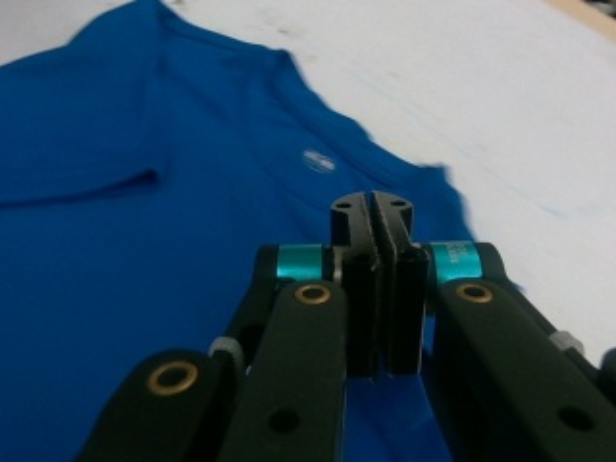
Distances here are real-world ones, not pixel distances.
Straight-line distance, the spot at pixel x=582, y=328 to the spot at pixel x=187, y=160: 22.1 cm.
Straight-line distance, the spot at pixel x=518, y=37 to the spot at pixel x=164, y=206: 29.5 cm.
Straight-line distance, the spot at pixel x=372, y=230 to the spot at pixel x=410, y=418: 10.7 cm.
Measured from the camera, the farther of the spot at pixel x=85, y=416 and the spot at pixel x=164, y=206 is the spot at pixel x=164, y=206.
